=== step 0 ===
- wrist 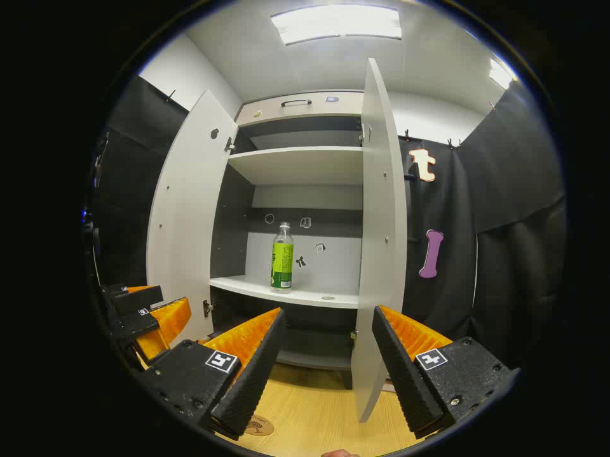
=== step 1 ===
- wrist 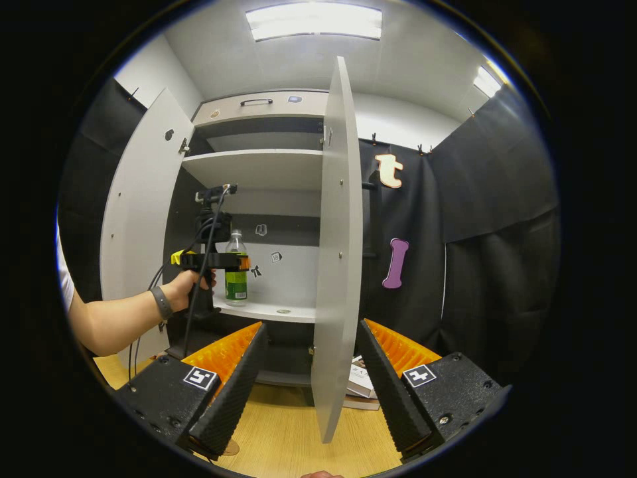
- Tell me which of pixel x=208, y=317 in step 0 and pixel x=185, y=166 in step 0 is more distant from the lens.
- Probably pixel x=208, y=317 in step 0.
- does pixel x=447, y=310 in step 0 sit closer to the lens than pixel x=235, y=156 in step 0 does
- No
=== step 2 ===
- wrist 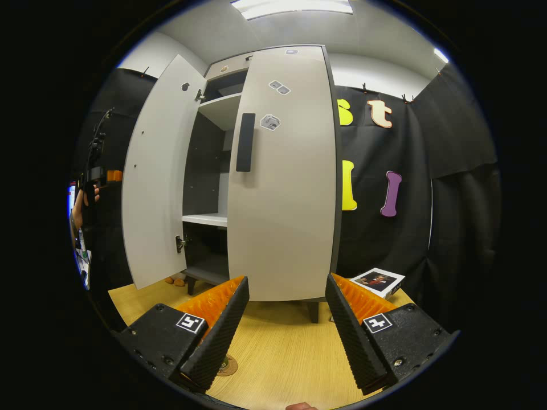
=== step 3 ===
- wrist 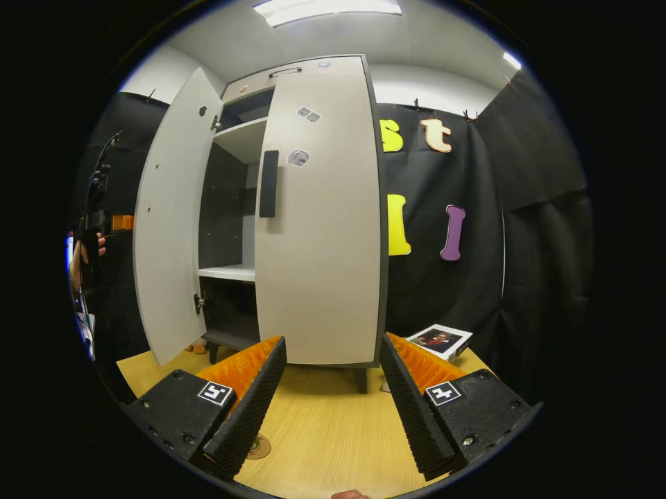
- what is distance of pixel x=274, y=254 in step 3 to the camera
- I'd say 36.2 cm.
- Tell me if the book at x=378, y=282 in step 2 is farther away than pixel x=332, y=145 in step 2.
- Yes
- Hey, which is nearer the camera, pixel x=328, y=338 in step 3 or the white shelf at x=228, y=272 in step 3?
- Going with pixel x=328, y=338 in step 3.
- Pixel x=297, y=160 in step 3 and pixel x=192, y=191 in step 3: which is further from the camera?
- Pixel x=192, y=191 in step 3 is farther.
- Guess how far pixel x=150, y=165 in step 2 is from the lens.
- Roughly 44.6 cm from the viewpoint.
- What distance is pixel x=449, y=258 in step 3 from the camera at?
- Depth: 93.7 cm.
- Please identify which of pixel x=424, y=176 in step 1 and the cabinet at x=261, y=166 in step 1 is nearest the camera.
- That's the cabinet at x=261, y=166 in step 1.
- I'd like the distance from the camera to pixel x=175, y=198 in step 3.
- It's roughly 46.8 cm from the lens.
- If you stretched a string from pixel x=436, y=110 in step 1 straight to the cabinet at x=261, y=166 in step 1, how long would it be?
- That's roughly 269.5 cm.
